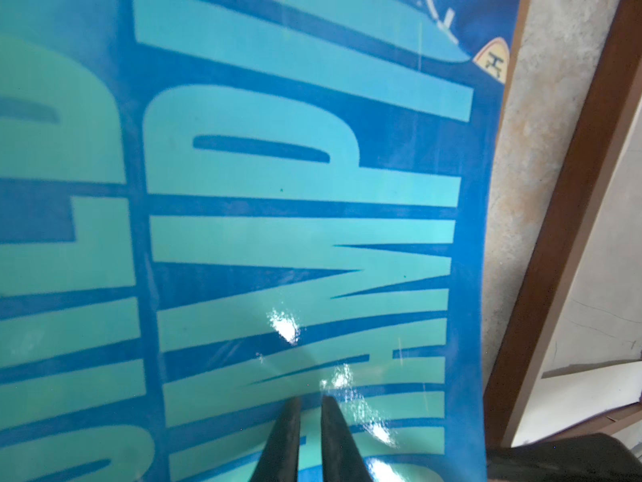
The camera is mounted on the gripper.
Tell me the distance between the camera and the spot at pixel (588,171).
Answer: 0.147 m
Distance of the spot at pixel (453,239) from the lens?
Answer: 0.105 m
Depth reading at the spot at pixel (498,374)?
Answer: 0.160 m
Need depth of the spot at pixel (90,436) from the camera.
Answer: 0.064 m
